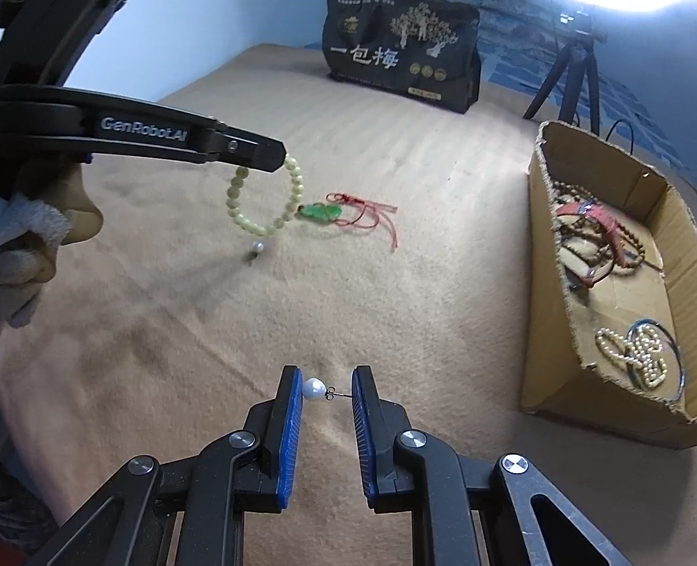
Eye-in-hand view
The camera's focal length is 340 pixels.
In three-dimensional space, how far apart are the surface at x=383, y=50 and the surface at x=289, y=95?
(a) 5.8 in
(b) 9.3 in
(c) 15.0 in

(a)

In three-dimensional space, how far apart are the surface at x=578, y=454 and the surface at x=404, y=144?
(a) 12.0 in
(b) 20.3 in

(a)

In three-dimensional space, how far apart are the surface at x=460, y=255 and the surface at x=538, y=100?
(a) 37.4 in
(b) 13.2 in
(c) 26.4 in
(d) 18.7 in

(b)

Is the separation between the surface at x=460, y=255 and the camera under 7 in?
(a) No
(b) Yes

(a)

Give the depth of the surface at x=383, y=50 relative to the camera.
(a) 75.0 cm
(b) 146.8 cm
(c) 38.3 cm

(c)

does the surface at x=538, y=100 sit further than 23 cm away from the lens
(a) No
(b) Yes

(b)

